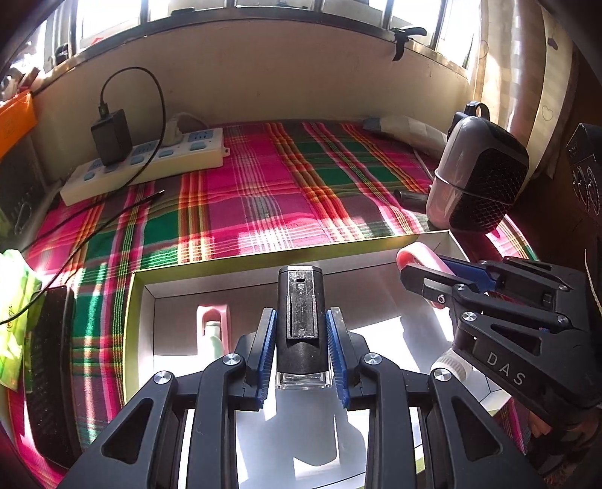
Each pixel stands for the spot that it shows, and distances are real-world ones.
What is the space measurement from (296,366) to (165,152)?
0.896 ft

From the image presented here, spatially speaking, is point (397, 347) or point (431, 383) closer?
point (431, 383)

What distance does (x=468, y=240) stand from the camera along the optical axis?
0.222m

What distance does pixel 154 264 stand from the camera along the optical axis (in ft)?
0.533

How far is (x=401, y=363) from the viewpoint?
0.135 meters

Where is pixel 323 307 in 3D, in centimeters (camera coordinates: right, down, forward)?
(1.2, 2.7, 11.7)

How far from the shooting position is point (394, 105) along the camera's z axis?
0.385m

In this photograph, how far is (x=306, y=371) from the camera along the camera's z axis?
0.096 meters

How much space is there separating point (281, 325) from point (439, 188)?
19.7 cm

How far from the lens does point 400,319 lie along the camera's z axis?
155 millimetres

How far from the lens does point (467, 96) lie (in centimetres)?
38.2

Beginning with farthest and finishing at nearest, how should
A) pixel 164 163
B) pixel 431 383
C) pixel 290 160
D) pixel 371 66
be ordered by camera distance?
1. pixel 371 66
2. pixel 290 160
3. pixel 164 163
4. pixel 431 383

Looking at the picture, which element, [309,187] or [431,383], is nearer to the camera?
[431,383]

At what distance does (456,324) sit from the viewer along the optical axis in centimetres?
8.4

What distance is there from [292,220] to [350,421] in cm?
16.6

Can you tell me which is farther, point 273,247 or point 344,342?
point 273,247

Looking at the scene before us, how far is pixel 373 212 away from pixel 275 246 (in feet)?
0.362

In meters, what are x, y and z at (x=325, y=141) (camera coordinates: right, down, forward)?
(0.039, -0.176, 0.326)

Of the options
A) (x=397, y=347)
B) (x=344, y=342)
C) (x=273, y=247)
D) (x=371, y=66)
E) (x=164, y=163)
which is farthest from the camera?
(x=371, y=66)

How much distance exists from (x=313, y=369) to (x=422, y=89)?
1.836 feet

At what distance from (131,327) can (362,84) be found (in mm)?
486

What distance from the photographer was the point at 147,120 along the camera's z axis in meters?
0.272

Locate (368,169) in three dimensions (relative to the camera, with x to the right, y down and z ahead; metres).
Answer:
(0.092, -0.116, 0.288)
